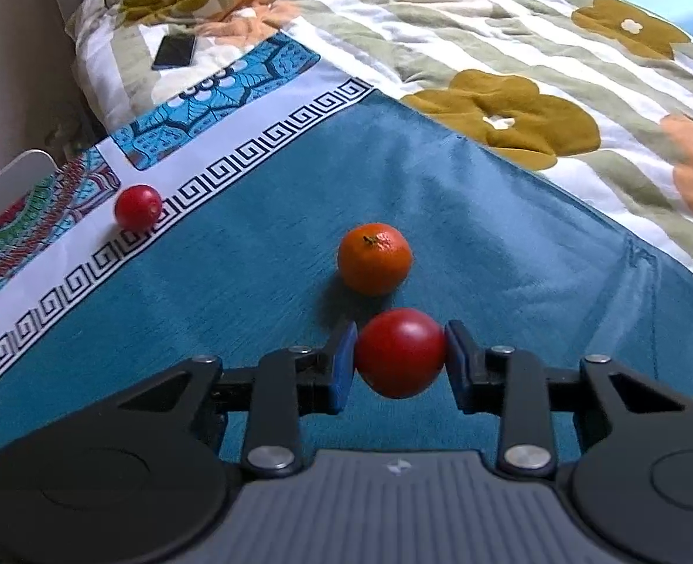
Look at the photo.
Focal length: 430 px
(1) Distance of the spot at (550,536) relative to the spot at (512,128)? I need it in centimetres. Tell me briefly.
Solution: Roughly 61.1 cm.
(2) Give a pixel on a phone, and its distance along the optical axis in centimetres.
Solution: (175,49), 74.4 cm
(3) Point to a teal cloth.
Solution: (251,289)
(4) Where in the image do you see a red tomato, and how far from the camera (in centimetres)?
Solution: (400,351), 12.2 cm
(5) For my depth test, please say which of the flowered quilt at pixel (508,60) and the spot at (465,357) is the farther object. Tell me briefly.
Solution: The flowered quilt at pixel (508,60) is the more distant one.
